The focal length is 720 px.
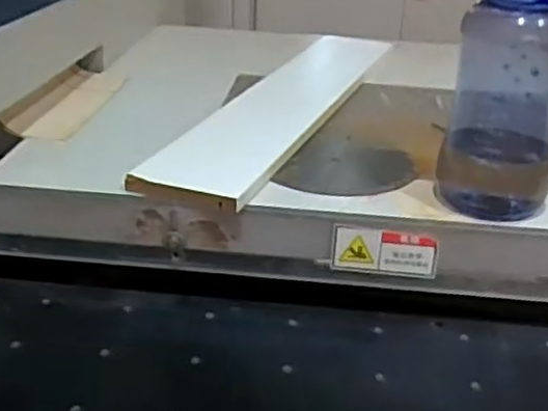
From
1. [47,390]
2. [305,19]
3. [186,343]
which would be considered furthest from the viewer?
[305,19]

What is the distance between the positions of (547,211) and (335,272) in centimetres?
21.4

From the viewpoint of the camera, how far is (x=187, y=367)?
0.641 metres

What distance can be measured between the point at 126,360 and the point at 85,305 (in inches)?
3.96

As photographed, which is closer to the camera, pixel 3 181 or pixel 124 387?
pixel 124 387

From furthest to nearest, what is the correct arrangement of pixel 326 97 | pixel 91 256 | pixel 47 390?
pixel 326 97 > pixel 91 256 > pixel 47 390

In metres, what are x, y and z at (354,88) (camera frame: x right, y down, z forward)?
(0.112, -0.163, 1.005)

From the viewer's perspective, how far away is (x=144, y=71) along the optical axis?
109.4 centimetres

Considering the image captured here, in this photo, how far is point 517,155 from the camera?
0.671 metres

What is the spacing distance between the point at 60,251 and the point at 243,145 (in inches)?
8.97

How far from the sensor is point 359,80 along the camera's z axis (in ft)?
3.391

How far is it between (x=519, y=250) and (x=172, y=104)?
47.8cm

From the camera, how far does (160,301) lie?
0.735 m

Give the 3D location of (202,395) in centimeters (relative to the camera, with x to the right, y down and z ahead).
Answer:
(-6.0, 16.0, 60.8)

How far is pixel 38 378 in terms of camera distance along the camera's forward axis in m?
0.625

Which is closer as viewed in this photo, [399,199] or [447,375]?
[447,375]

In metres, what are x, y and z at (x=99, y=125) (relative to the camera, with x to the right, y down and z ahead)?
(-0.204, -0.094, 0.847)

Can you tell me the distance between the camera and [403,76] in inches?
41.05

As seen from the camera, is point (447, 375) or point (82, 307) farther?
point (82, 307)

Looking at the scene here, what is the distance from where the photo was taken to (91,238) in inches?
28.43

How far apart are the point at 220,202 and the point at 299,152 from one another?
0.173 metres

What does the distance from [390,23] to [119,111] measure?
1719mm

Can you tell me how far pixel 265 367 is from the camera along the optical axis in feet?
2.108
